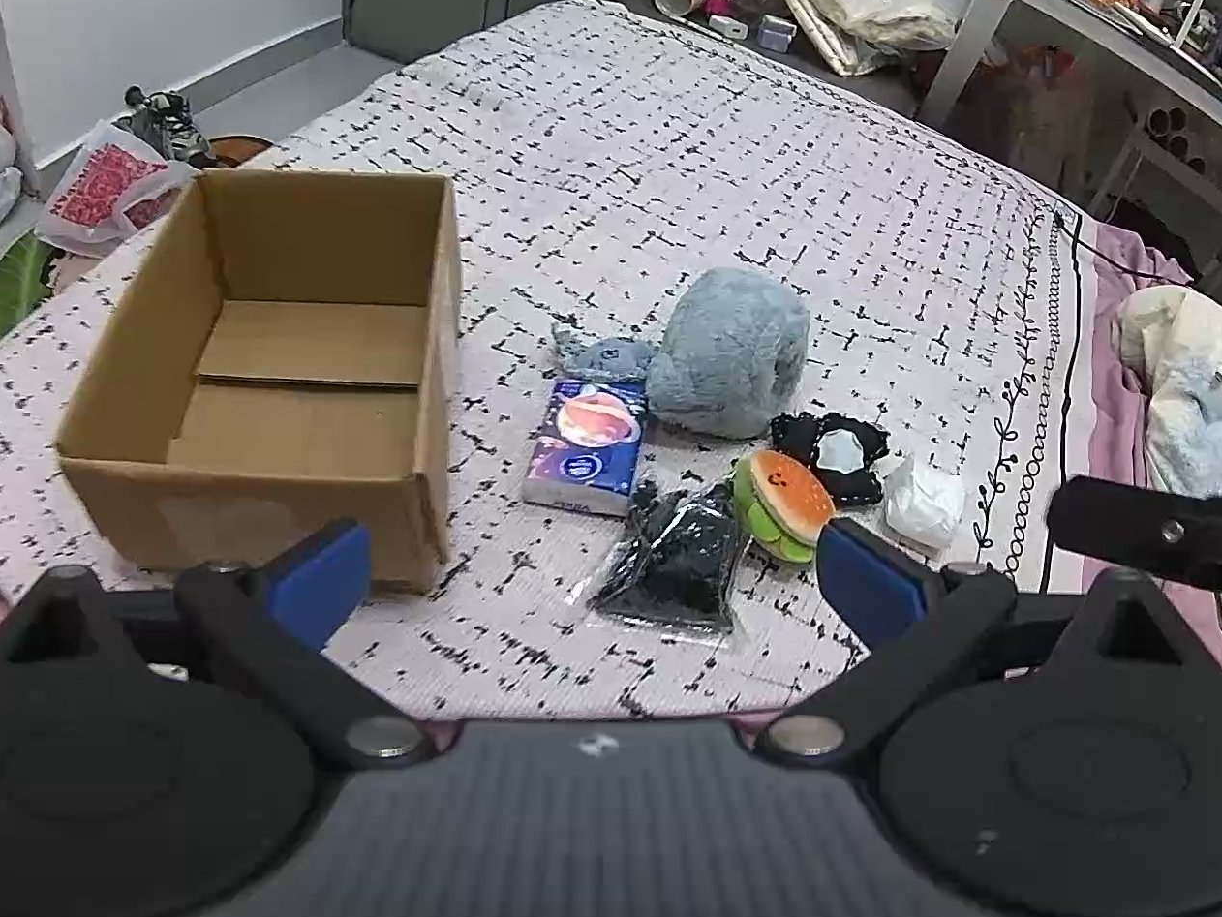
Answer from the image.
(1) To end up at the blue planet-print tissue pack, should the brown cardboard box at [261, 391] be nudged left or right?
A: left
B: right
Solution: B
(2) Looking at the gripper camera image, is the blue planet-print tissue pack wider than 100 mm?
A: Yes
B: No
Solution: B
